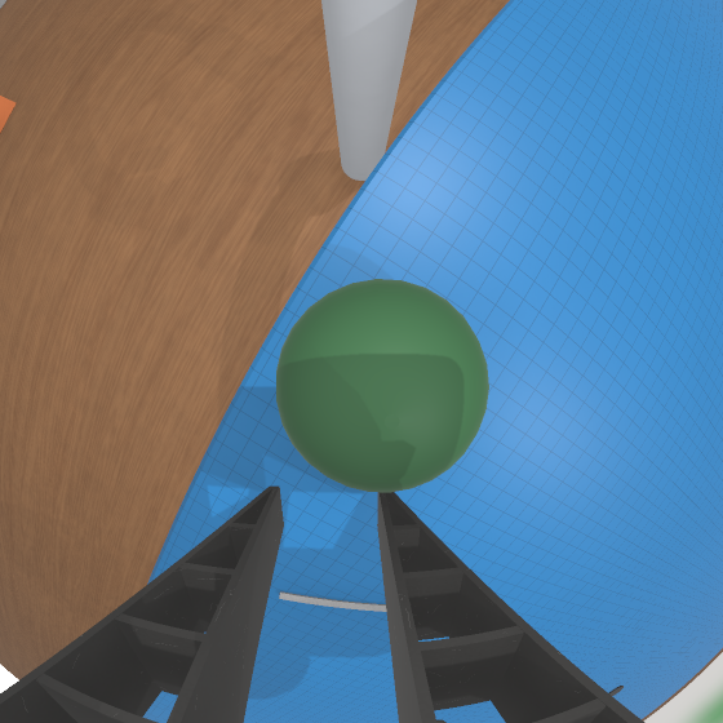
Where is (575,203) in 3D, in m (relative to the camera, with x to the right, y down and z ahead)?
(0.083, -0.062, 0.114)

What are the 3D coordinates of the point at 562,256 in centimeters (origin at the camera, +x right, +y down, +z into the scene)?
(7.6, -4.0, 11.8)

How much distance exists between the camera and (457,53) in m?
0.641

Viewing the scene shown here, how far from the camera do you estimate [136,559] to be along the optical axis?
887mm

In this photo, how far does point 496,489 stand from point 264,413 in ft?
0.320

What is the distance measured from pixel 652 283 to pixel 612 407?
58 millimetres

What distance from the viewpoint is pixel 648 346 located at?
12.5 cm

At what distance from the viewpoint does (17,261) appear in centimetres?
70.9

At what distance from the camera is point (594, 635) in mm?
162

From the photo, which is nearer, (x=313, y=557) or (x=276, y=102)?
(x=313, y=557)

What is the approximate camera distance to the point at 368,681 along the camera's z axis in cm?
16.1

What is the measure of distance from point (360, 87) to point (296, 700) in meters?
0.579

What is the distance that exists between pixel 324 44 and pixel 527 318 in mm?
925

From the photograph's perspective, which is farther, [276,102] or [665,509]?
[276,102]

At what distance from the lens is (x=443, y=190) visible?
0.374ft

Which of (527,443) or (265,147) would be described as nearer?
(527,443)

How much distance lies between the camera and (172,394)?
787mm
